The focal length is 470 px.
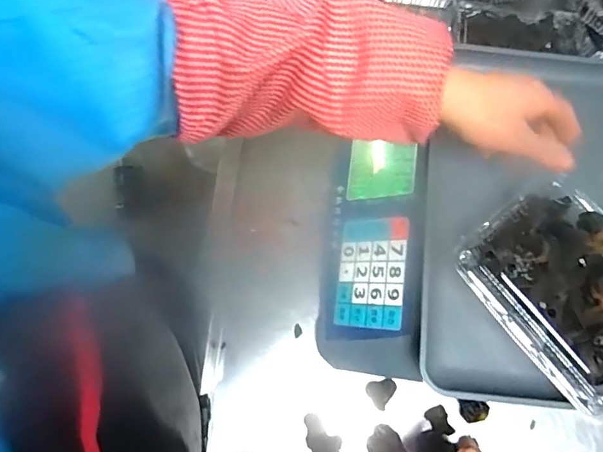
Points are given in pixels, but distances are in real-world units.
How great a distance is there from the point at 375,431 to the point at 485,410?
121 mm

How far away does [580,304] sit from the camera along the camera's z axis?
0.365 m

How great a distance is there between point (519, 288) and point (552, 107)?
14.8cm

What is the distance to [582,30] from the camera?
0.549m

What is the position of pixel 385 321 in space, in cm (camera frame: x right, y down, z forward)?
(8.2, 9.3, 45.6)

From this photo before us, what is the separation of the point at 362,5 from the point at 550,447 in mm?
478

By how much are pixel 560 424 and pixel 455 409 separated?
0.111 m

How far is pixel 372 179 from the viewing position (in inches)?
20.34

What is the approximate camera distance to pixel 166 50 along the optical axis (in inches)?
10.61

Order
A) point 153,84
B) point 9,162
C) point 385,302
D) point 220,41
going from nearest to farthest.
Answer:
1. point 9,162
2. point 153,84
3. point 220,41
4. point 385,302

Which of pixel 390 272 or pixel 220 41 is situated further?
pixel 390 272

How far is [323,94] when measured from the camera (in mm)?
316

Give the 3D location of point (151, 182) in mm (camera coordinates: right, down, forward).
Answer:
(-414, -123, 1370)

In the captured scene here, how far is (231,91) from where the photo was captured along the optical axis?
1.012 ft

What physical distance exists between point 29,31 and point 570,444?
1.895 ft

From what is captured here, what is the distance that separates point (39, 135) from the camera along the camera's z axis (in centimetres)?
23.1

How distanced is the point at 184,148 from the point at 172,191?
134 millimetres

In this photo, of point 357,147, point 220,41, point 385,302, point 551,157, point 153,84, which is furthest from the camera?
point 357,147

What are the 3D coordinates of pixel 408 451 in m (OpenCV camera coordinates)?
(0.115, 0.240, 0.502)

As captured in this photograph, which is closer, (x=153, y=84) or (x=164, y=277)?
(x=153, y=84)

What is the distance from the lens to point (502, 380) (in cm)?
39.0

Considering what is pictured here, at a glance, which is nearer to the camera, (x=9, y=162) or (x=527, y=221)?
(x=9, y=162)

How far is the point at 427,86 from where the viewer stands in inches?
11.70
